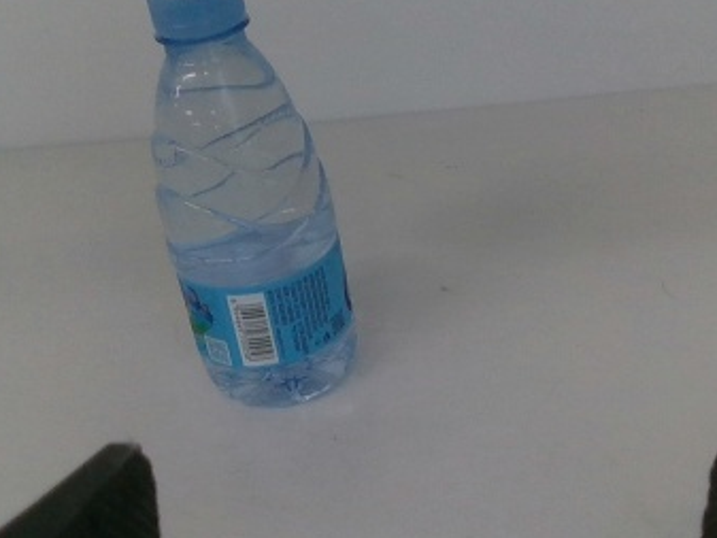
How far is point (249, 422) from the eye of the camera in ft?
1.280

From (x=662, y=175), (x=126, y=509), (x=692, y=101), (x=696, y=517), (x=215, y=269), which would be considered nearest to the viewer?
(x=126, y=509)

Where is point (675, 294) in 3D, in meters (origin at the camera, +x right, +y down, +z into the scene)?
(0.141, 0.011, 0.426)

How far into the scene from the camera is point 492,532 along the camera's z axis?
0.323 m

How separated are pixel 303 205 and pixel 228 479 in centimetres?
10.6

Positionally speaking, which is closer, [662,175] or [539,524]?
[539,524]

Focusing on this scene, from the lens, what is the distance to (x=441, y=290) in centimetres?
45.4

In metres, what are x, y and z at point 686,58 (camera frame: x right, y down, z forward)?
(0.210, -0.135, 0.613)

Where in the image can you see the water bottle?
(249, 198)

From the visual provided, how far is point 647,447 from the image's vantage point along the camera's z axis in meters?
0.347

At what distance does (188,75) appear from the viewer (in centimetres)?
32.2

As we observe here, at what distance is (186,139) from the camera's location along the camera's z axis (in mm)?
330

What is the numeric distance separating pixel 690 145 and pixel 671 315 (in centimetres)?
17.6

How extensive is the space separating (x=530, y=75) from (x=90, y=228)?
294 millimetres

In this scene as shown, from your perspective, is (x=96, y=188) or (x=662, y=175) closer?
(x=662, y=175)

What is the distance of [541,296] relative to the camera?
1.440ft

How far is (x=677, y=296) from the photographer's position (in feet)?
1.393

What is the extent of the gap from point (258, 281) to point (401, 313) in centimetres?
10.6
